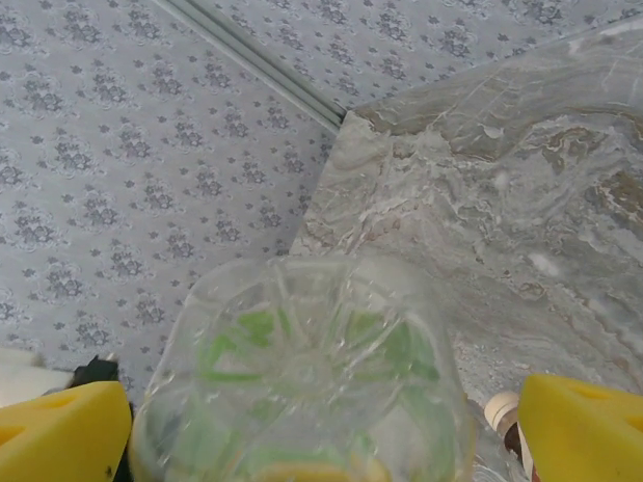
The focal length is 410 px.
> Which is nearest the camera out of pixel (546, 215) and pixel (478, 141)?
pixel (546, 215)
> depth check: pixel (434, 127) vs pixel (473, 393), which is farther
pixel (434, 127)
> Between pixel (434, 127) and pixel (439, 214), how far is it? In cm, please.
14.1
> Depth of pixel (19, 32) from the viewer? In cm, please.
53.7
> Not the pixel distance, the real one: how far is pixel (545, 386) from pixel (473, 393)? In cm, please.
30.5
